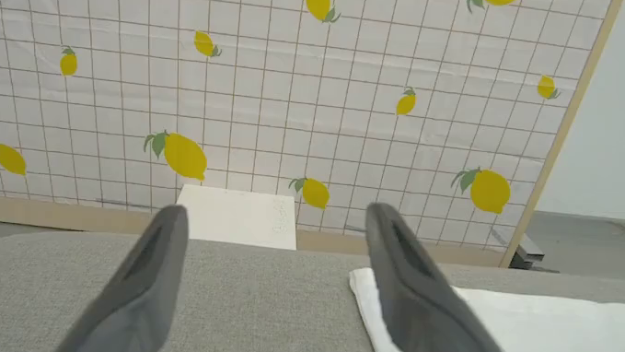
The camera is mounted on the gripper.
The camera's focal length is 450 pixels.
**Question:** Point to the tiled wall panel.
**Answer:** 222,56

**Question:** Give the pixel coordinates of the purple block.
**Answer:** This image doesn't seem to have a purple block in it.

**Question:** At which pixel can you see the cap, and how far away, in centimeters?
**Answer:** I don't see the cap anywhere in the frame.

